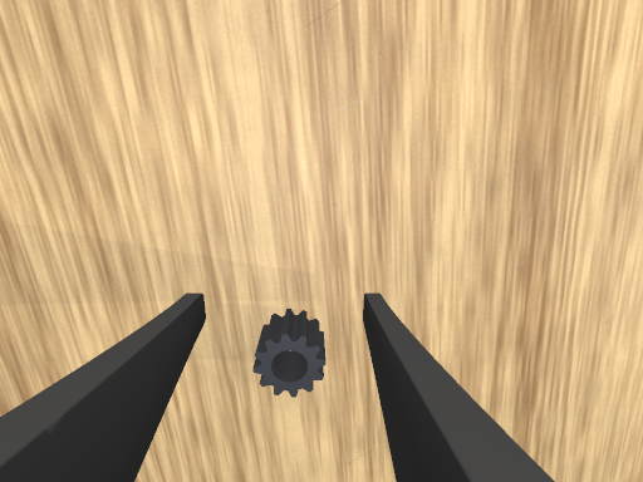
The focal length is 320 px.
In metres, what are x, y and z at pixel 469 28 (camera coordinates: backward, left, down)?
(-0.109, -0.050, -0.072)

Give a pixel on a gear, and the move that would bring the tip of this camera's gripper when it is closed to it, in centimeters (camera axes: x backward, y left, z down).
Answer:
(290, 363), offset (-1.0, -0.1, 2.5)

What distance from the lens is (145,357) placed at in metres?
0.076

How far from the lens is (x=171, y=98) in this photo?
0.365 feet

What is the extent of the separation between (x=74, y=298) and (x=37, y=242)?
0.98 inches

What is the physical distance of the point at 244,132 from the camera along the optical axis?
0.115 m

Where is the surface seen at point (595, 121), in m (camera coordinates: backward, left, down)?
(-0.118, -0.101, -0.044)

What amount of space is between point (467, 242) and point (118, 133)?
0.136m

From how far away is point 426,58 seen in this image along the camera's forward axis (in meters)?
0.110

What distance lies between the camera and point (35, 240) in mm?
122

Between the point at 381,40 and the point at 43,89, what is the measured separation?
0.381 feet

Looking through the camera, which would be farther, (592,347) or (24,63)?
(592,347)

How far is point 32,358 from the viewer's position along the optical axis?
0.135 m

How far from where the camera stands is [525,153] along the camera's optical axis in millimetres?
120

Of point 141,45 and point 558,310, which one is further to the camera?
point 558,310

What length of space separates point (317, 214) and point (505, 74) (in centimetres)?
8.2

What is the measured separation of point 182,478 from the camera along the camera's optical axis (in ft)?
0.504
